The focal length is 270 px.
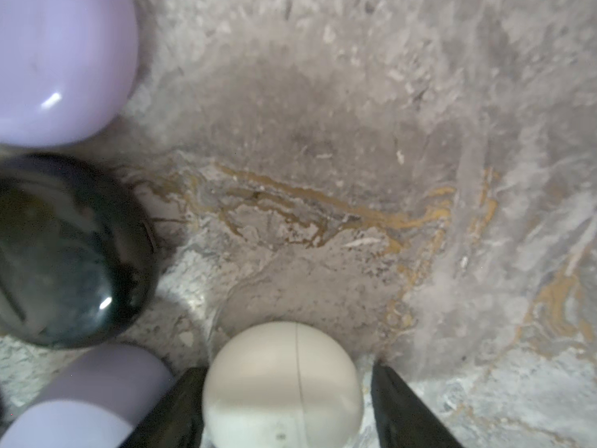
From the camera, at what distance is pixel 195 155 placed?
7.2cm

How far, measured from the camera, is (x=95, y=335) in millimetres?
69

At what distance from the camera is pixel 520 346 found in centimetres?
9.2

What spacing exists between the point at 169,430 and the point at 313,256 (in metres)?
0.056

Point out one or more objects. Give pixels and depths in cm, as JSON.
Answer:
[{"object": "white case", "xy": [283, 402], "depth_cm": 7.2}]

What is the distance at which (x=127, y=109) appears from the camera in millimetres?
69

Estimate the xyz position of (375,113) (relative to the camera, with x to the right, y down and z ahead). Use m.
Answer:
(0.020, -0.026, 0.070)

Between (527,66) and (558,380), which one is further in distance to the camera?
(558,380)

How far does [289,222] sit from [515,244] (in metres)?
0.067

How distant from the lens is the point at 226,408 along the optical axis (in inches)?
2.89

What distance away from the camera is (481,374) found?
95 mm

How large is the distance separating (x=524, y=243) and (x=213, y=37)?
100 mm

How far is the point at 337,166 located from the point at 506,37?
0.158 feet

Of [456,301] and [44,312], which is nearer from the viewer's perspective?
[44,312]

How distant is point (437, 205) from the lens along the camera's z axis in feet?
0.255

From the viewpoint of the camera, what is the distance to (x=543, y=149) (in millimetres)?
74

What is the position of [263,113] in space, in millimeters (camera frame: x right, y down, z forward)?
(-9, -27, 70)

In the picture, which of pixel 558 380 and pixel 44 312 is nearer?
pixel 44 312
